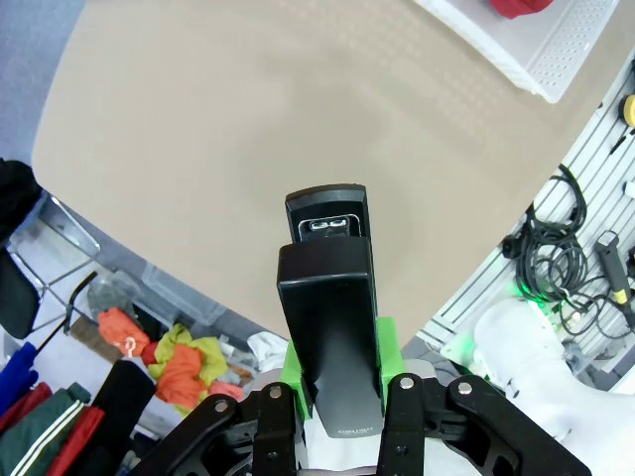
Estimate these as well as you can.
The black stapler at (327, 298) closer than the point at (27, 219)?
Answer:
yes
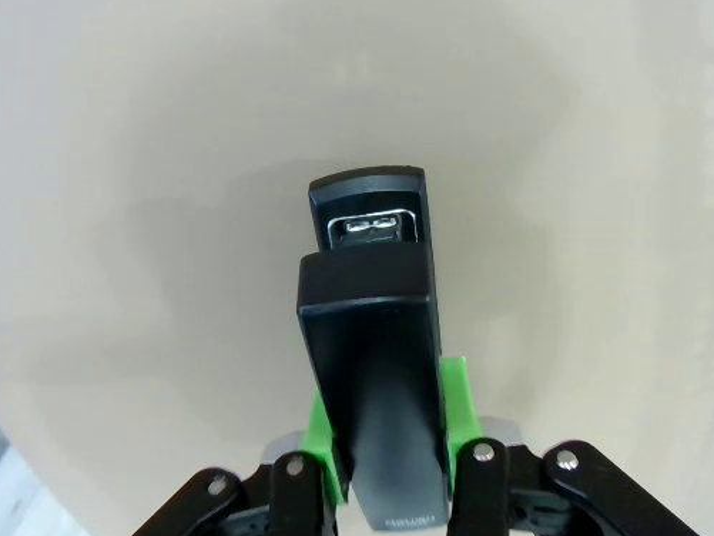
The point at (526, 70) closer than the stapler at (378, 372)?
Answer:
no
